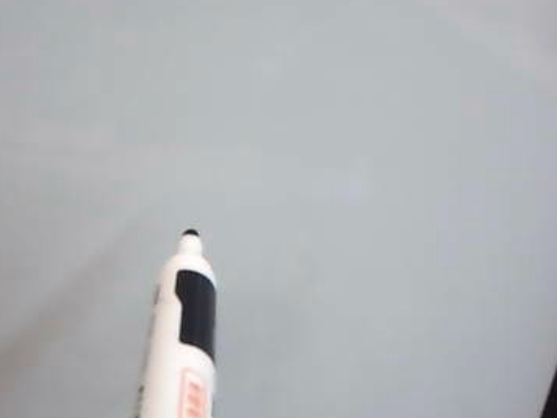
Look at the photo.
- Camera-to-pixel (x=351, y=185) range in inches? Tell me briefly.
- It's roughly 11.1 inches from the lens.
- Camera-to-pixel (x=470, y=28) range in inches? Tell me briefly.
- It's roughly 10.1 inches from the lens.
- Camera-to-pixel (x=340, y=202) range in inches? Tell me briefly.
- It's roughly 11.2 inches from the lens.
- Camera-to-pixel (x=72, y=149) range in inches? Tell me briefly.
- It's roughly 11.2 inches from the lens.
